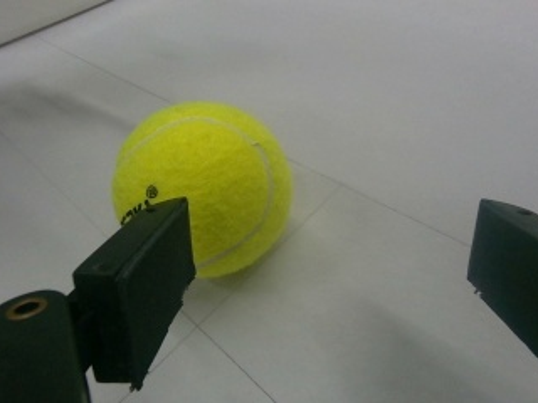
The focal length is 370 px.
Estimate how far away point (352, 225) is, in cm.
16.5
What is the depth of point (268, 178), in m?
0.127
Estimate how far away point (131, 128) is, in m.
0.244
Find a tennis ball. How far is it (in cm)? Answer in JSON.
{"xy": [202, 155], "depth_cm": 11.6}
